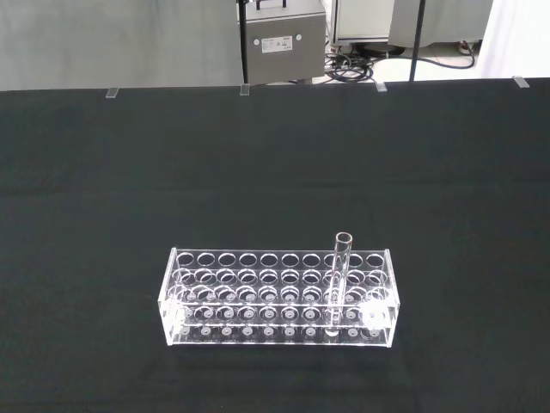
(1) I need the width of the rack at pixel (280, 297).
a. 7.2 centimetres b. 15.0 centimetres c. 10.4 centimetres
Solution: c
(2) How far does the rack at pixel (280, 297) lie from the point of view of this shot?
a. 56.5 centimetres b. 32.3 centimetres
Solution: a
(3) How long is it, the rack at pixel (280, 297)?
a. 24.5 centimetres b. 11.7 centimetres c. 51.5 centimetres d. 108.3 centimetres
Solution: a
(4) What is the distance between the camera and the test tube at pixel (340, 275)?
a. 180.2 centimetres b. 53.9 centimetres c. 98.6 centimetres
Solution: b
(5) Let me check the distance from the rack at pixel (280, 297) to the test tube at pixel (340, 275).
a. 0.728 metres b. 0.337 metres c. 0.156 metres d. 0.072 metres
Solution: d
